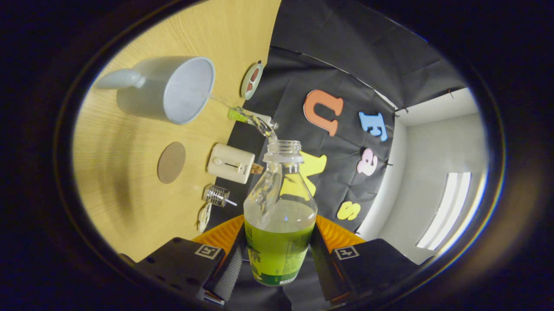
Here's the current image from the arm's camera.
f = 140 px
[request] How far is the round coaster located at (172, 162) from the bottle located at (278, 216)?
[reply] Roughly 34.7 cm in a straight line.
[request] please estimate depth for the spot at (253, 134)
[reply] I'd estimate 77.7 cm.
[request] Estimate the distance from the camera to the spot at (331, 231).
[reply] The depth is 9.6 cm.
[request] Quick one: depth of the round coaster located at (172, 162)?
[reply] Approximately 28.5 cm.
[request] Estimate how far from the lens the spot at (383, 174) is.
[reply] Depth: 106.9 cm.
